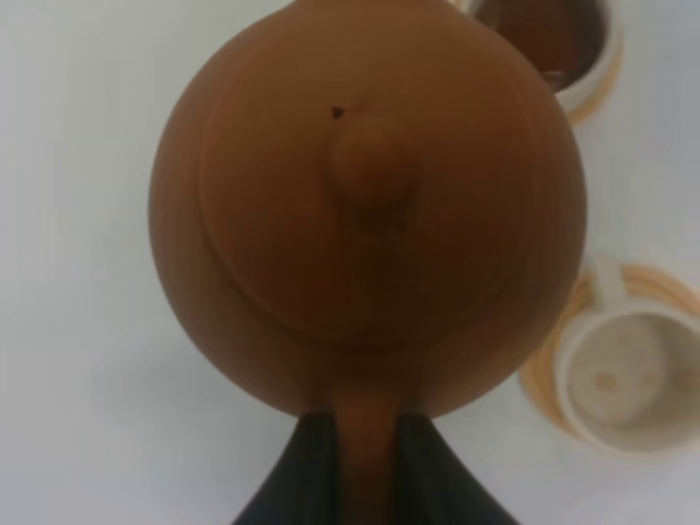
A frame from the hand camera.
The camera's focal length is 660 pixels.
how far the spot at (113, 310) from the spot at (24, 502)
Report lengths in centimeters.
9.6
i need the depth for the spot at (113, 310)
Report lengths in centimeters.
29.3
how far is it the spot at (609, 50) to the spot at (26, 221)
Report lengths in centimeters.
25.1
